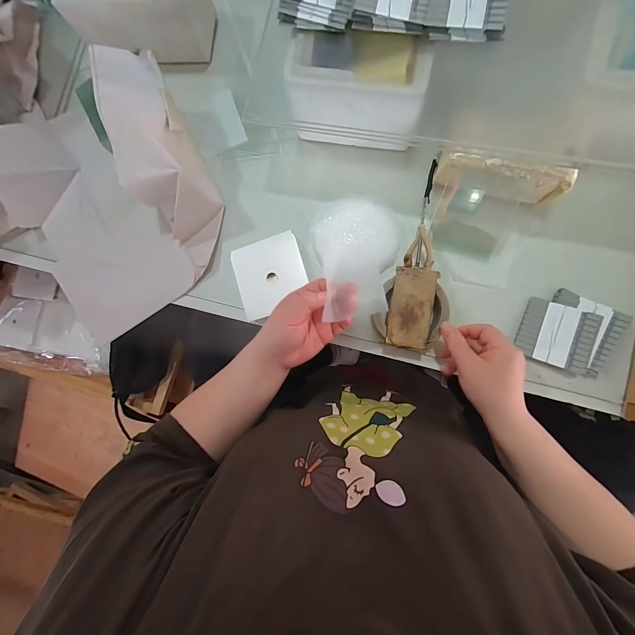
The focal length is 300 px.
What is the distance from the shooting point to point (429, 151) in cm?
41.9

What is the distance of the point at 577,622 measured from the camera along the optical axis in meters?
0.18

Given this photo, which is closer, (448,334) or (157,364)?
(448,334)

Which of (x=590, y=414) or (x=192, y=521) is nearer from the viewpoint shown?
(x=192, y=521)

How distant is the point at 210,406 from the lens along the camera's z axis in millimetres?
354

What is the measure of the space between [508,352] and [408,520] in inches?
7.76

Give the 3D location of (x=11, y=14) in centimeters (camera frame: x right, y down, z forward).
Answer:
(-50.3, -49.8, 49.7)

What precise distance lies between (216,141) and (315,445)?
45.6cm

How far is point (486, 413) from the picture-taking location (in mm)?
323

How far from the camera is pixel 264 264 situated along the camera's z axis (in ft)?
1.41

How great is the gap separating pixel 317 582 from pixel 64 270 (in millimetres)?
527

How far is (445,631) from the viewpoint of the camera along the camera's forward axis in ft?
0.56

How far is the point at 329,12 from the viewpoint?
33.7 centimetres

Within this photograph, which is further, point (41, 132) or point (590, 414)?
point (41, 132)

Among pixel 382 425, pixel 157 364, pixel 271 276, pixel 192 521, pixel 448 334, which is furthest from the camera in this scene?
pixel 157 364

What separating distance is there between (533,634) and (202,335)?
0.55 m

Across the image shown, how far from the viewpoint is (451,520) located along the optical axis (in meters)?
0.23

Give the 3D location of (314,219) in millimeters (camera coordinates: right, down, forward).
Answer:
(-4, -144, 444)

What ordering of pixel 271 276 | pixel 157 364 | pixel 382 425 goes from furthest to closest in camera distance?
pixel 157 364, pixel 271 276, pixel 382 425

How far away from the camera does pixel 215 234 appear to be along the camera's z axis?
457 millimetres

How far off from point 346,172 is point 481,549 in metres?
0.45

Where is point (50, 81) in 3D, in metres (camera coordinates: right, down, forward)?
(-0.452, -0.401, 0.513)

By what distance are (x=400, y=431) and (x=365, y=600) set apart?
0.15 metres
